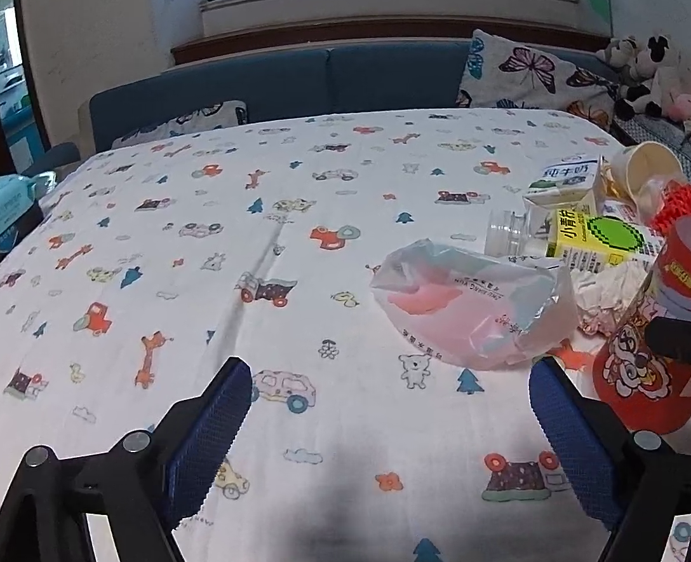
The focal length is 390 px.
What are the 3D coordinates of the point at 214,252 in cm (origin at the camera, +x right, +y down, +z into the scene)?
(-12.4, -2.6, 35.3)

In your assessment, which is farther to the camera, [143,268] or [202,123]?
[202,123]

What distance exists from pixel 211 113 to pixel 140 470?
4.713 feet

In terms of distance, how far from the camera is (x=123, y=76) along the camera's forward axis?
4.420ft

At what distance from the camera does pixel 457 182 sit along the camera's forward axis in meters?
0.413

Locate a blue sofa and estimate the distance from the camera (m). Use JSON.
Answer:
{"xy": [274, 91], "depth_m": 1.280}

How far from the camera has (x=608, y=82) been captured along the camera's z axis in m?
1.078

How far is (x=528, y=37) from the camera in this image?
1329 mm

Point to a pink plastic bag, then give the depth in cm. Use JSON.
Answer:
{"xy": [464, 307], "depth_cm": 22.9}

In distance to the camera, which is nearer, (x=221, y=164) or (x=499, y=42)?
(x=221, y=164)

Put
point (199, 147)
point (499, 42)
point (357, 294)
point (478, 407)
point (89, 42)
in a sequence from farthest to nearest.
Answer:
point (89, 42) → point (499, 42) → point (199, 147) → point (357, 294) → point (478, 407)

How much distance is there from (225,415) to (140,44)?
1777mm

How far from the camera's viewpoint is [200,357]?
0.255 meters

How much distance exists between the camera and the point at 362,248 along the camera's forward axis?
333mm

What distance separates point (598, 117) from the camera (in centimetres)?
109.1

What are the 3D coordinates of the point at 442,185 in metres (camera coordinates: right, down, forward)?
(0.105, -0.104, 0.410)

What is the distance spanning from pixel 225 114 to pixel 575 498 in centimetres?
142.8

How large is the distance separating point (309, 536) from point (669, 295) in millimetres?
201

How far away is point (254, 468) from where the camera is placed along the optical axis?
0.629 feet
